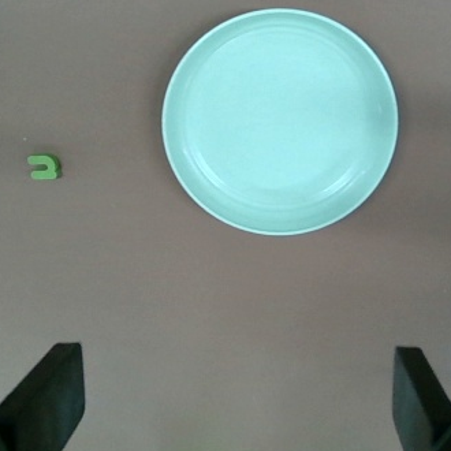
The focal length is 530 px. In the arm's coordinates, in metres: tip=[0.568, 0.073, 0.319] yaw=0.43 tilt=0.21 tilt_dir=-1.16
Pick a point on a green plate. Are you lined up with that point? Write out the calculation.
Green plate: pixel (278, 120)
Where the gripper would land: (262, 118)
Gap right in the picture ≈ 0.013 m
Gap up in the picture ≈ -0.002 m
Picture right, in the arm's axes = (cos(yaw), sin(yaw)) = (cos(0.43), sin(0.43)) = (0.909, 0.417)
Picture up, in the arm's axes = (-sin(yaw), cos(yaw)) = (-0.417, 0.909)
Move = gap right * picture right + gap up * picture up = 0.013 * (0.909, 0.417) + (-0.002) * (-0.417, 0.909) = (0.013, 0.004) m
Target = tip + move = (0.568, 0.073) + (0.013, 0.004) = (0.581, 0.077) m
Distance to move = sqrt(0.013^2 + 0.004^2) = 0.014 m
Lined up (within 0.02 m)? 0.014 < 0.02, so yes
